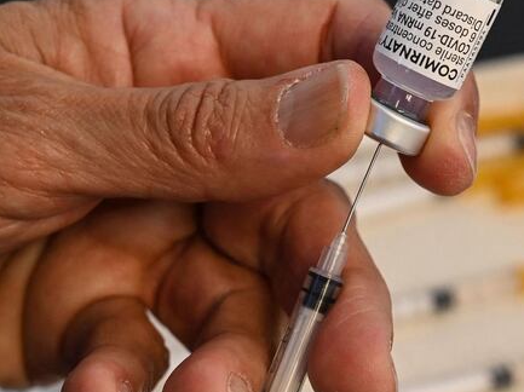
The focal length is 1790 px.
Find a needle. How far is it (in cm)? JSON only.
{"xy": [361, 189], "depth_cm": 34.3}
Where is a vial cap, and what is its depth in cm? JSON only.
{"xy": [396, 130], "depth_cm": 33.9}
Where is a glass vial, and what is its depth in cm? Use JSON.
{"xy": [429, 46], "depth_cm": 32.4}
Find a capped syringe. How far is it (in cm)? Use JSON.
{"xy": [477, 379], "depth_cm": 45.8}
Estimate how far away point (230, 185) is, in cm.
34.9
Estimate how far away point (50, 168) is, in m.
0.356
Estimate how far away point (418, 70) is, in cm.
32.7
